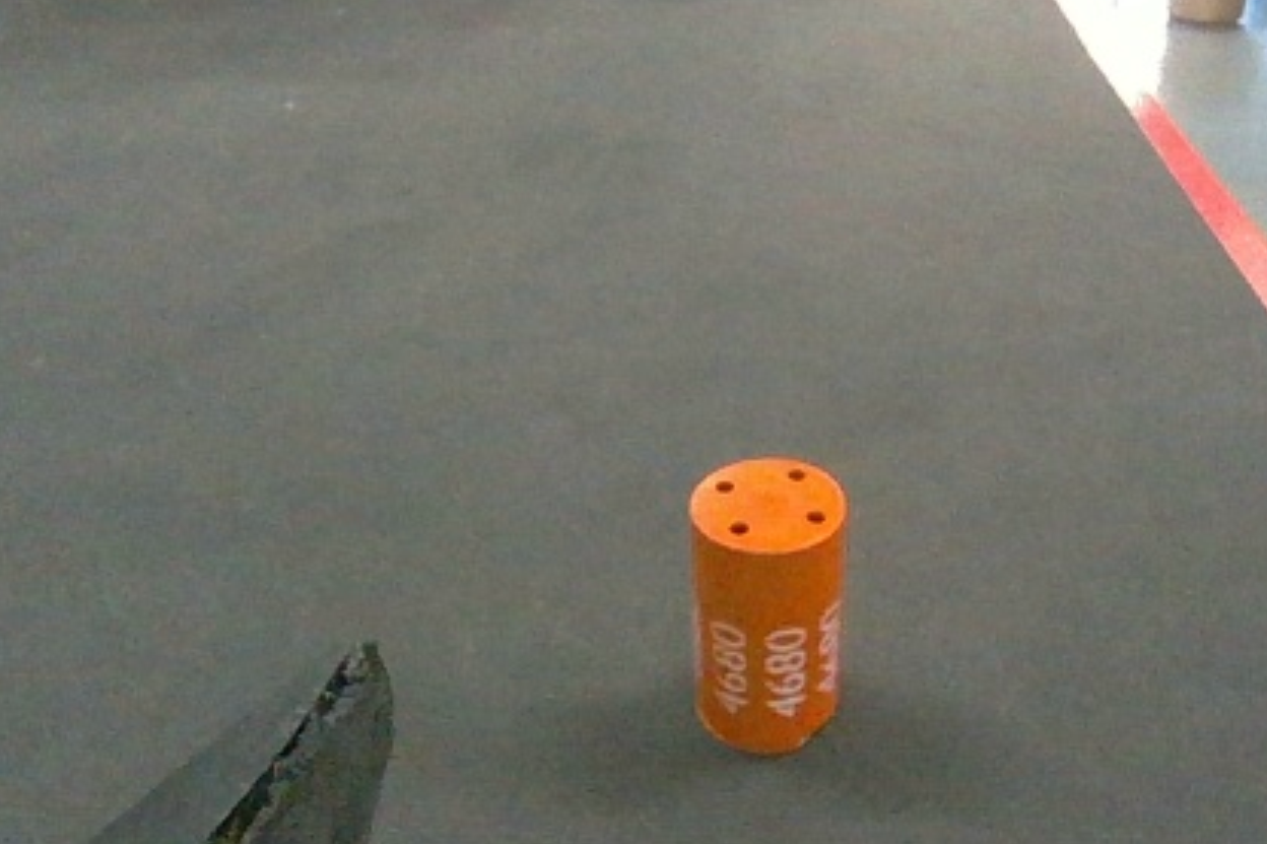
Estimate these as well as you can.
> Determine whether the orange cap is narrower than 8.7 cm. Write 1 for yes and 0 for no.
1
> How much length does the orange cap have, in centimeters? Round it. Tell me briefly.
Roughly 9 cm.
